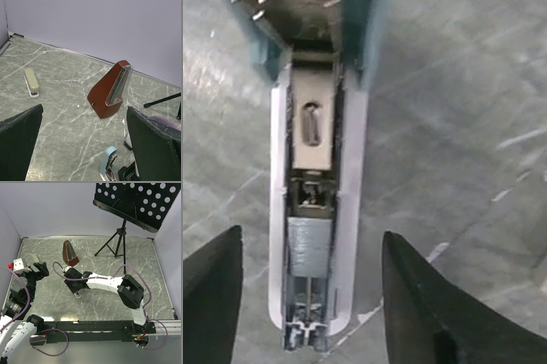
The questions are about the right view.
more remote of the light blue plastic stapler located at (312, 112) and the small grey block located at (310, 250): The small grey block.
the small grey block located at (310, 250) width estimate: 0.5in.
